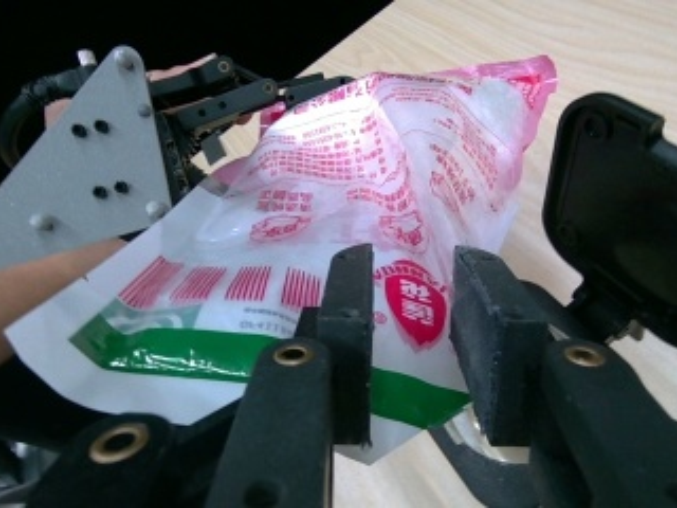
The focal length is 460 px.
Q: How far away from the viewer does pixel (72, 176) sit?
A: 154 mm
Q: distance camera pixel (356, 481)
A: 259 mm
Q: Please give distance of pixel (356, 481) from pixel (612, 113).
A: 225 mm
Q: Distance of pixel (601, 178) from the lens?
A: 142 mm
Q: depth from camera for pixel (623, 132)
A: 127 mm
